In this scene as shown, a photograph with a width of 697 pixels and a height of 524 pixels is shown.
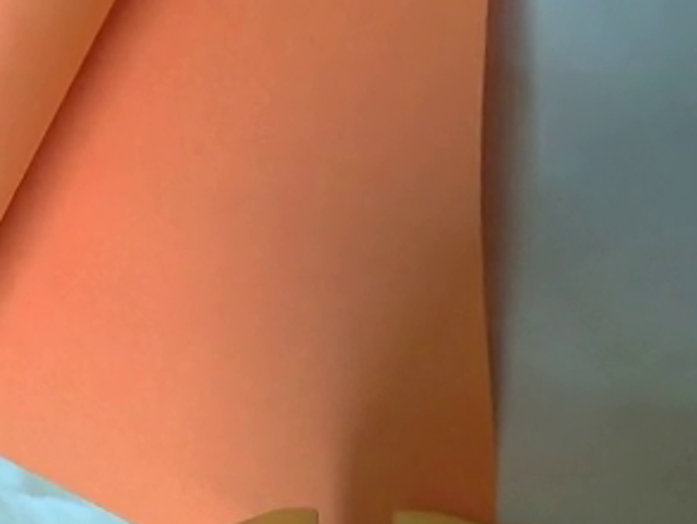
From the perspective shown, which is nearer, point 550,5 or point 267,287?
point 550,5

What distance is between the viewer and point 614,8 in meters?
0.064

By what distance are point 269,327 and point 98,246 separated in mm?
24

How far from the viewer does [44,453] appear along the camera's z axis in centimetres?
12.6

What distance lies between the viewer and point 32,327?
0.383 ft

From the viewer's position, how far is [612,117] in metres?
0.067

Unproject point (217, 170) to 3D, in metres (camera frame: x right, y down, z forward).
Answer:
(-0.013, -0.009, 0.090)

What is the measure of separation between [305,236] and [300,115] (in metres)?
0.011

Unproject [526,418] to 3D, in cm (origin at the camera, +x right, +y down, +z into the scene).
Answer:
(1.5, 1.3, 7.9)

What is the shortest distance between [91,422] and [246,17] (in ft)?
0.189

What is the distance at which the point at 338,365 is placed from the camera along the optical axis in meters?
0.089

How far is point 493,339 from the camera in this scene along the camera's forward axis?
0.260ft

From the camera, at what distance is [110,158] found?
98mm

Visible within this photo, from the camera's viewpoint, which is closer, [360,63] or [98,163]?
[360,63]

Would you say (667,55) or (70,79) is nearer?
(667,55)

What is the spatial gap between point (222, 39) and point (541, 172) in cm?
3.3

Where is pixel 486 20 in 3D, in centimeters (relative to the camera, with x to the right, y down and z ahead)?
(1.1, -1.9, 7.1)

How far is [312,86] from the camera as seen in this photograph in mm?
81

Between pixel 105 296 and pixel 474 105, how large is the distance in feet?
0.172

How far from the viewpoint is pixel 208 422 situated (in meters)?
0.103
